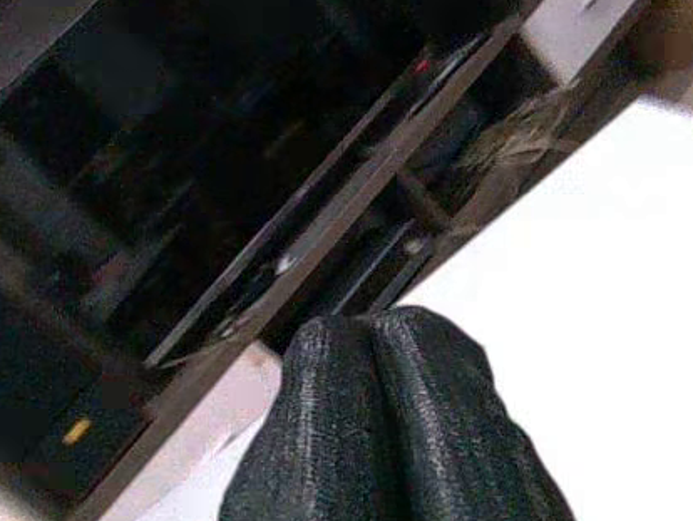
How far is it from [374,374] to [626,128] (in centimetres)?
55.7

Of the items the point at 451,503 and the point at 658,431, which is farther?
the point at 658,431

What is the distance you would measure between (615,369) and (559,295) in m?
0.099

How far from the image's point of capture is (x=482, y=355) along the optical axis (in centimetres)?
8.6

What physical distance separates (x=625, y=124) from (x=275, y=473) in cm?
58.3

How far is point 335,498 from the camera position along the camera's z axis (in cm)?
6.1

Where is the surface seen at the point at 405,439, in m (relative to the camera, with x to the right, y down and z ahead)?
(0.006, 0.019, 0.071)

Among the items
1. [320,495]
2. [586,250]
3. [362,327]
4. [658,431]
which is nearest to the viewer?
[320,495]

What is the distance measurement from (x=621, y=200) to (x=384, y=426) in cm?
46.8

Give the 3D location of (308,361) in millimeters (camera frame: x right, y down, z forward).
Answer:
(-4, 12, 79)

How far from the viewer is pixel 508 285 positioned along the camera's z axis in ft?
1.731

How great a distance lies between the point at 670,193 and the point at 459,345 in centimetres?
42.3

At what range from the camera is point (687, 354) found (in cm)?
34.1

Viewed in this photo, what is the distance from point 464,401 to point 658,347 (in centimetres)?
32.6

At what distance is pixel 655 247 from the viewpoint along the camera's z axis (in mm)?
424

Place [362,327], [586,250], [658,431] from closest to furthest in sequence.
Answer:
[362,327], [658,431], [586,250]

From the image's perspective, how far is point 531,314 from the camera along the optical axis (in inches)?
18.56

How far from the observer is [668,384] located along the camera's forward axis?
1.099 ft

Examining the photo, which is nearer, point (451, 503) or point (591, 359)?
point (451, 503)

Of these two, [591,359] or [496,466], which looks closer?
[496,466]

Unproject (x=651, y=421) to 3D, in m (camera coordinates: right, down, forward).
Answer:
(0.145, 0.076, 0.325)

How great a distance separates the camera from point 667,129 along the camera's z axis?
0.521 m

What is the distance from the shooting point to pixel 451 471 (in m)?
0.065
